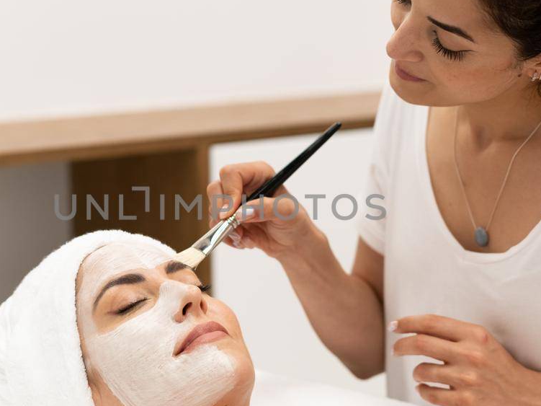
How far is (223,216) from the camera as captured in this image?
140 centimetres

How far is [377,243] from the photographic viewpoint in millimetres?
1602

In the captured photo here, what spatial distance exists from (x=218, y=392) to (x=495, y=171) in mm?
435

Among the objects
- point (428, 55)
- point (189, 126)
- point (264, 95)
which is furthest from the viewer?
point (264, 95)

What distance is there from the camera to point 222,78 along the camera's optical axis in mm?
2359

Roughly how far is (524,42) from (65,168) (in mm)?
1215

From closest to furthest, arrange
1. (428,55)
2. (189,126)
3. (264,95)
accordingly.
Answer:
1. (428,55)
2. (189,126)
3. (264,95)

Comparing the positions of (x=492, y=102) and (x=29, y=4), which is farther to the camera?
(x=29, y=4)

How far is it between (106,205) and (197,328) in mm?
938

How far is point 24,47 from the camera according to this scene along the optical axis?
2.13m

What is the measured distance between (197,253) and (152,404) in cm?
19

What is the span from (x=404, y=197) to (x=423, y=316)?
0.25 m

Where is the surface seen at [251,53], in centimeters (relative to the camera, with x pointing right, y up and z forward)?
(-4, 31, 238)

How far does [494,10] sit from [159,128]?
0.95 metres

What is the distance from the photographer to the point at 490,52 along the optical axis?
1.24 metres

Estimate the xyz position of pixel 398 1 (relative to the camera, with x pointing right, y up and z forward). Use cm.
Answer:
(14, 22, 128)

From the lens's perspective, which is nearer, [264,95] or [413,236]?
[413,236]

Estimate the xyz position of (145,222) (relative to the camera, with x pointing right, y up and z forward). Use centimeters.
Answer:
(-23, -4, 213)

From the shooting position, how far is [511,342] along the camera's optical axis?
1.39 m

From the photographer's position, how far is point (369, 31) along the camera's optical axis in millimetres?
2528

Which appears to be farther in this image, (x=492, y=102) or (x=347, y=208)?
(x=347, y=208)

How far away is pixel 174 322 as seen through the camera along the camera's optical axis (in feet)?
4.15

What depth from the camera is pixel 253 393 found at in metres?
1.54
